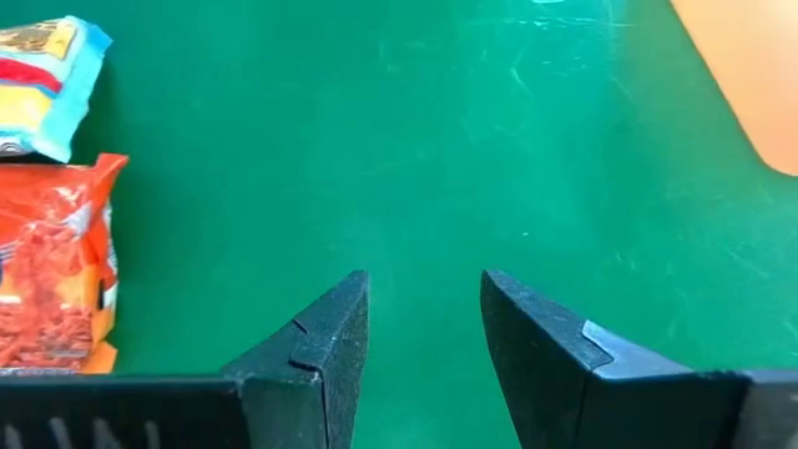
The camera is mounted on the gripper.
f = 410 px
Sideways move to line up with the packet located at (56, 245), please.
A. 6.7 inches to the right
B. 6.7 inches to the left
B
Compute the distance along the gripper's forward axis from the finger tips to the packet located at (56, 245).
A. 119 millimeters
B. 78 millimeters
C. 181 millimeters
B
